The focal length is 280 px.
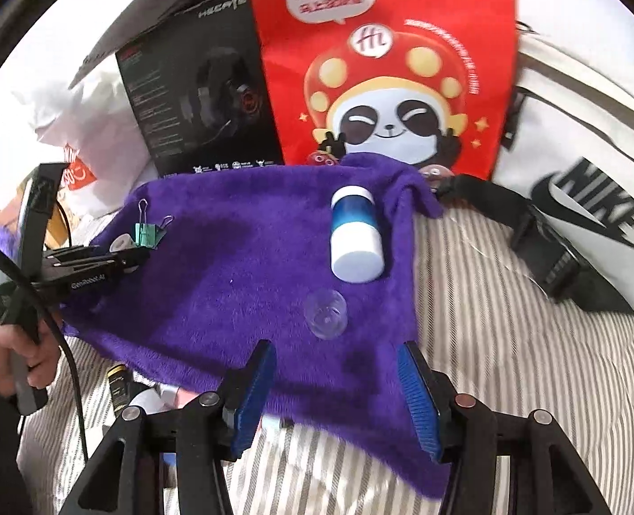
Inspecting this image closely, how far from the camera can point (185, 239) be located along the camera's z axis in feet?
0.866

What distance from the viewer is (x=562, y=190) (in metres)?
0.166

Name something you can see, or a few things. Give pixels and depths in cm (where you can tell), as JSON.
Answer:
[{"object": "red panda bag", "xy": [386, 71], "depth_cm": 19.3}, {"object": "clip", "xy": [149, 234], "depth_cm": 26.2}, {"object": "white Nike bag", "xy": [591, 205]}, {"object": "small clear plastic cup", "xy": [326, 313]}, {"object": "towel", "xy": [251, 286], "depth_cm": 21.1}, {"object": "striped cover", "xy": [533, 375], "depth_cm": 12.9}]

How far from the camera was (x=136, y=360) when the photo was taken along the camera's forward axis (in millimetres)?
144

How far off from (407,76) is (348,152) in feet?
0.317

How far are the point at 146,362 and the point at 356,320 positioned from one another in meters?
0.143

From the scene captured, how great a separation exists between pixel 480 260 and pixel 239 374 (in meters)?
0.203

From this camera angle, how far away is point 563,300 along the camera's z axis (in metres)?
0.157

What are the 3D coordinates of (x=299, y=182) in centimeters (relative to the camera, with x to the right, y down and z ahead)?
(-1.8, -7.3, 25.9)

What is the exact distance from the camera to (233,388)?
79mm

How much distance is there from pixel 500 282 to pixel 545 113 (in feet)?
0.534

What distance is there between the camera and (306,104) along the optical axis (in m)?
0.235

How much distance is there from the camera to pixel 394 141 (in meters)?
0.239

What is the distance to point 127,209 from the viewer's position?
28.4 centimetres

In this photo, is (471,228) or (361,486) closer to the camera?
(361,486)

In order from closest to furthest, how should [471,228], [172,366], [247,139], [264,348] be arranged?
[264,348], [172,366], [471,228], [247,139]

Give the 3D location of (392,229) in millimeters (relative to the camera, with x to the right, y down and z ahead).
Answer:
(59, -23, 211)

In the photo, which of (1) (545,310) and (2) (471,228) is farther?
(2) (471,228)
